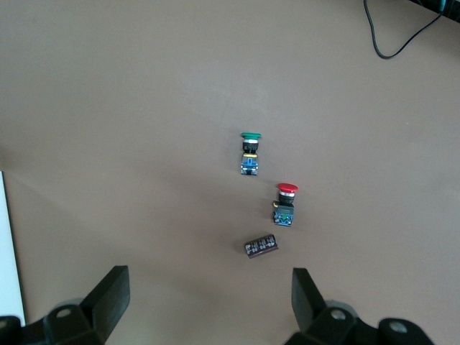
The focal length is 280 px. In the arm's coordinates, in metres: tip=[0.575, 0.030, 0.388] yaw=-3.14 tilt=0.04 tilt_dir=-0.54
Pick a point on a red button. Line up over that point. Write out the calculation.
Red button: pixel (285, 203)
Going straight down, the gripper lands at: (230, 184)
Offset right in the picture: about 0.105 m
Offset up in the picture: about -0.033 m
Picture right, in the arm's axes = (cos(yaw), sin(yaw)) = (cos(-3.14), sin(-3.14)) = (-1.000, -0.002)
Picture up, in the arm's axes = (-sin(yaw), cos(yaw)) = (0.002, -1.000)
Move = offset right * picture right + offset up * picture up = 0.105 * (-1.000, -0.002) + (-0.033) * (0.002, -1.000) = (-0.105, 0.033) m
Goal = tip + move = (0.575, 0.030) + (-0.105, 0.033) = (0.470, 0.063) m
Length of the move = sqrt((-0.105)^2 + 0.033^2) = 0.110 m
Lined up to begin with (within 0.02 m)? 0.110 >= 0.02, so no
